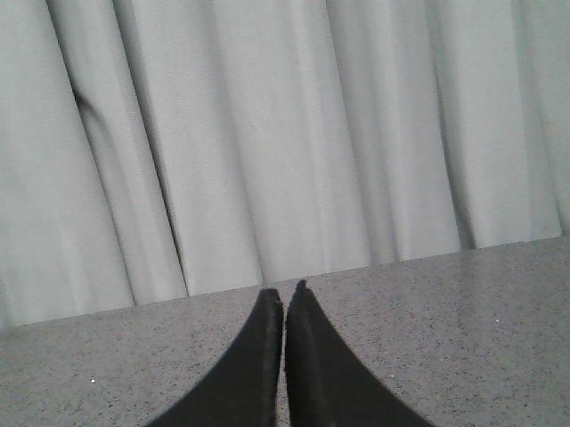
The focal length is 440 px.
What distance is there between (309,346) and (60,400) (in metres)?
0.417

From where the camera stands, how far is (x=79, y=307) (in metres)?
0.589

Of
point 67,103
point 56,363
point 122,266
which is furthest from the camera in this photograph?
point 122,266

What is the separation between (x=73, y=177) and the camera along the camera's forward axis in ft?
1.841

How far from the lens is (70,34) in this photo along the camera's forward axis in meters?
0.550

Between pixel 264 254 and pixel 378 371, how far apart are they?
0.916 feet

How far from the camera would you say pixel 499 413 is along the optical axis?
320 mm

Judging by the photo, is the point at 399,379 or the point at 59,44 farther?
the point at 59,44

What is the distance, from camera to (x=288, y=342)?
3.99 inches

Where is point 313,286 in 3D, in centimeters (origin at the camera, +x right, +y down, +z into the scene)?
(3.7, 12.1, 58.1)

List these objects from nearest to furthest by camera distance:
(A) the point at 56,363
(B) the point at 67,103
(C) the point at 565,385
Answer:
(C) the point at 565,385
(A) the point at 56,363
(B) the point at 67,103

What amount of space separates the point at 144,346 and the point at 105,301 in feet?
0.450

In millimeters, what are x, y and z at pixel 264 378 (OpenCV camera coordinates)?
(-4, 30, 73)

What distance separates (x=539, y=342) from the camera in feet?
1.311

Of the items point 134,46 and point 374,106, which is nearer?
point 134,46

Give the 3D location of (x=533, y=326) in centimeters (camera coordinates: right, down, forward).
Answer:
(23.8, 12.6, 42.7)

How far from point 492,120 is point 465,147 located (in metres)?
0.049

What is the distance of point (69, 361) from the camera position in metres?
0.475

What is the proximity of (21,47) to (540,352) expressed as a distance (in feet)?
2.085

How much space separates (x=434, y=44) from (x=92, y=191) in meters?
0.500

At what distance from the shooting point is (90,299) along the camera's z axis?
0.587 m

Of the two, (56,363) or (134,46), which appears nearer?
(56,363)

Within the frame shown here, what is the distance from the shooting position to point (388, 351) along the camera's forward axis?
0.415 m
